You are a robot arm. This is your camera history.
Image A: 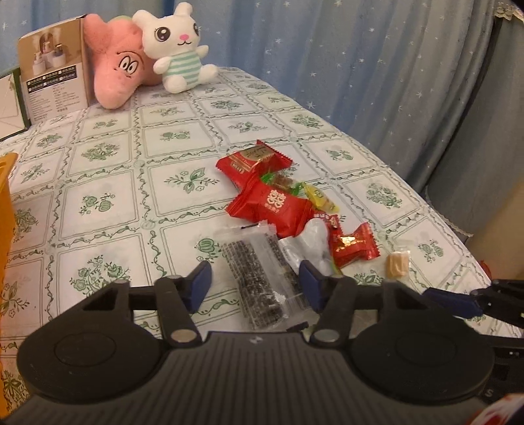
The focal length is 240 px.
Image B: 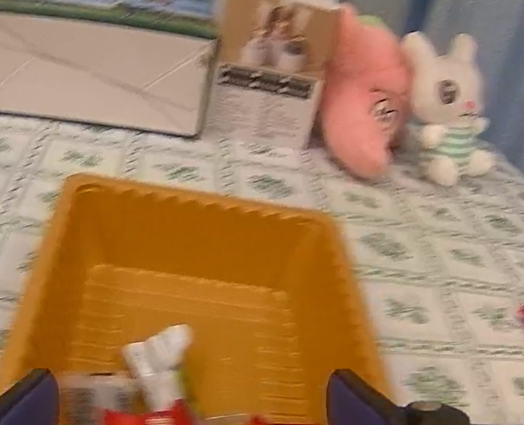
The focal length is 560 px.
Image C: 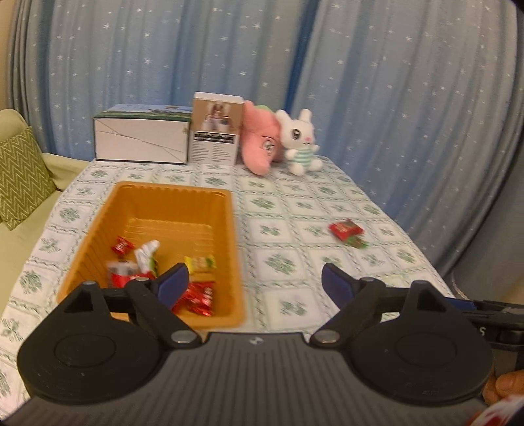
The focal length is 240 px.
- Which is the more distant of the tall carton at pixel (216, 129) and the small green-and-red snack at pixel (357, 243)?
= tall carton
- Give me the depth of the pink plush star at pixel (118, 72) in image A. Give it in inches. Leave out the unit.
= 13.0
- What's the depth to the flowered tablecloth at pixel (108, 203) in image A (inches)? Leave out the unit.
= 8.1
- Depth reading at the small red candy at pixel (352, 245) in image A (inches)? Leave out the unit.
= 7.5
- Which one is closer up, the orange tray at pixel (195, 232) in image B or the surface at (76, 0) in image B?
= orange tray at pixel (195, 232) in image B
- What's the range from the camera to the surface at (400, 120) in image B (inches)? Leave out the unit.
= 28.3
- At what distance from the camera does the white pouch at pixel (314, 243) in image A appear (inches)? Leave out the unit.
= 7.0
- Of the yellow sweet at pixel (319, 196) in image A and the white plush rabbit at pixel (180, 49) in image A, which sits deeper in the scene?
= white plush rabbit
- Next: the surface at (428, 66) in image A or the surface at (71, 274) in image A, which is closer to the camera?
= surface at (71, 274) in image A
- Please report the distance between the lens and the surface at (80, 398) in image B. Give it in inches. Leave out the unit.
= 11.8
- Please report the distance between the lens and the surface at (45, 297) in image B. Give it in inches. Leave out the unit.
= 12.2
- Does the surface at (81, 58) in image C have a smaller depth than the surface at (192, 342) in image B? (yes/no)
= No
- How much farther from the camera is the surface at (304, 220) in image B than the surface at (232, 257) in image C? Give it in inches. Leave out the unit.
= 5.3
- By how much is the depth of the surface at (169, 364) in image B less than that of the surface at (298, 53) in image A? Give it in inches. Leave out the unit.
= 12.9
